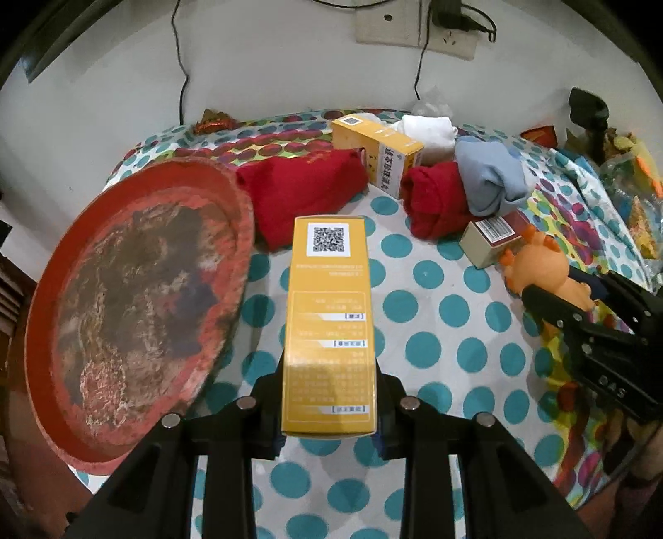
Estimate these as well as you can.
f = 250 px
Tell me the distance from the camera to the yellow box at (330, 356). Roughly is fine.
8 cm
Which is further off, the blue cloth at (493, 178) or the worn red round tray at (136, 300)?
The worn red round tray
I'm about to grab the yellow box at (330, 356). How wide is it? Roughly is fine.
3 cm
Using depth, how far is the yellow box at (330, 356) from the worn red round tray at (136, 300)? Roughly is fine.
20 cm
